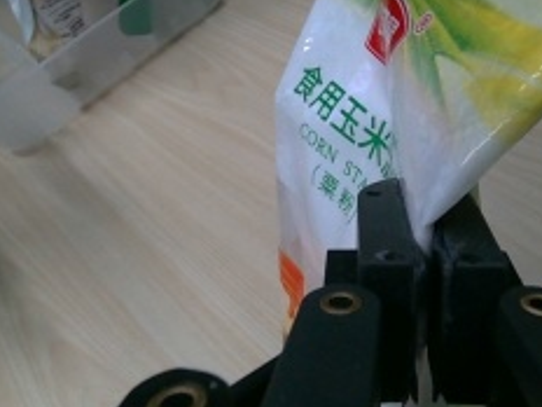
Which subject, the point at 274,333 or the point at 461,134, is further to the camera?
the point at 274,333

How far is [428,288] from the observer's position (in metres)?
0.082

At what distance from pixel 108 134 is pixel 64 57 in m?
0.060

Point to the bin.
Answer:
(15, 31)

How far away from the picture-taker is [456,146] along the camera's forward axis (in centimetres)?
8.0

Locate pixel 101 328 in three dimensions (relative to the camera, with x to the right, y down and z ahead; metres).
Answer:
(-0.086, 0.064, 0.283)

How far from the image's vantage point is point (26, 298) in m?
0.315

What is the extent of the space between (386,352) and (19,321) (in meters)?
0.277

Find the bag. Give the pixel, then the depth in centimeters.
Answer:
[449,78], 8.5 centimeters

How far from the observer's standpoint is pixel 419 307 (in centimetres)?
7.7

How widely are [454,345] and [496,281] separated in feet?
0.039

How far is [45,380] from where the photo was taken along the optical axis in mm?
276

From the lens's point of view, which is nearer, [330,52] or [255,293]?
[330,52]

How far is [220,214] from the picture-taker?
0.302m

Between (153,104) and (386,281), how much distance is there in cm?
34.2

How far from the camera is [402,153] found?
0.098 m

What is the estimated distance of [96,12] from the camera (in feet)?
1.383

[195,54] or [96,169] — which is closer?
[96,169]

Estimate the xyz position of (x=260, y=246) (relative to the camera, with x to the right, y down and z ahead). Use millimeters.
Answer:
(-4, 23, 278)
